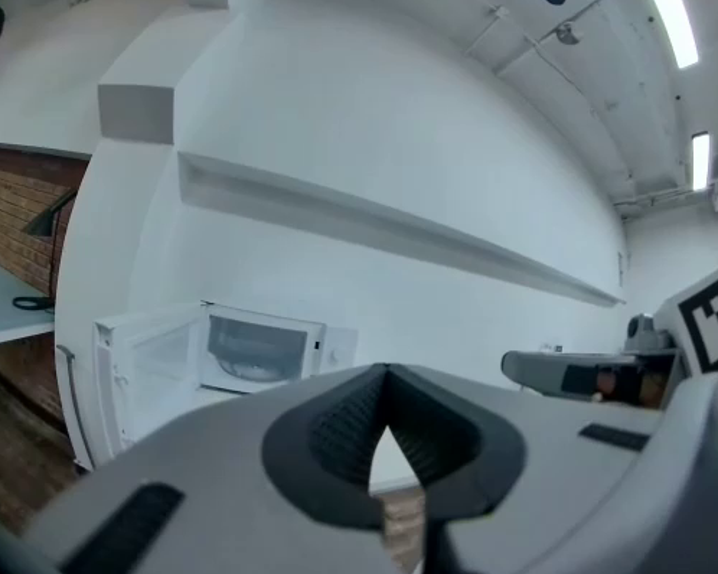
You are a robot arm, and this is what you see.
How far does the point at (336, 101) sit from the microwave seen at (254, 352)? In inches, please. Number only. -> 39.6
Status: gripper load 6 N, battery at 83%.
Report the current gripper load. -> 6 N
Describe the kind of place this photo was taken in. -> It is an indoor room with plain white walls, a white ceiling and bright strip lights.
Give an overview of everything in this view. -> A grey gripper with black textured fingers fills the bottom of the view, facing a large white wall with a long recessed ledge. A white microwave stands with its door open on the left, with a patch of brick wall beyond it. On the right are more grey equipment and part of a black-and-white marker, with strip lights on the ceiling above.
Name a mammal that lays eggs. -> The platypus
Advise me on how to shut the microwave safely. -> Push the open door gently around on its hinge until it latches, making sure nothing is in the way.
